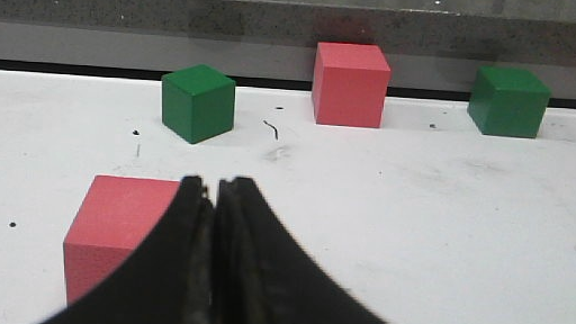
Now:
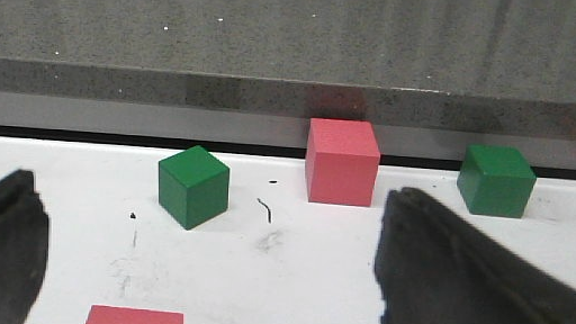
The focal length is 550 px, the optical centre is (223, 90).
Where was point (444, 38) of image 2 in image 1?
out of view
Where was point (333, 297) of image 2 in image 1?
[345, 199]
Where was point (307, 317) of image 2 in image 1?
[319, 215]
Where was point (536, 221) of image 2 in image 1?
[550, 141]
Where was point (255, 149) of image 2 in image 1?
[261, 81]
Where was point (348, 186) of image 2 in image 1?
[357, 104]
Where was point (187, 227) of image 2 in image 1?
[192, 142]
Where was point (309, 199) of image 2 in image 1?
[317, 121]
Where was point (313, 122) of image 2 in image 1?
[320, 45]
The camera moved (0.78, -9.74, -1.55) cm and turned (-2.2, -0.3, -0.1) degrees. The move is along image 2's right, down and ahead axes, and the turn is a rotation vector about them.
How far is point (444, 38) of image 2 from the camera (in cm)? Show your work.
In image 1: out of view, so can't triangulate
Depth ≈ 67.3 cm
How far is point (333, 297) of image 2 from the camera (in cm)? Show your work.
In image 1: (345, 199)
Lens distortion: small
With the camera's turn undone = (345, 199) rotated by (2.2, 0.3, 0.1) degrees = (347, 178)
Parallax in y = 178 - 297 = -119 px
Pixels from centre = 178 - 90 = 88 px
Depth = (focal length * move down - pixels from centre * move ahead) / parallax = (550 * (-9.74) - 88 * (-1.55)) / (-119) = (-5357 - (-136.4)) / (-119) = -5220.6 / (-119) = 43.9 cm
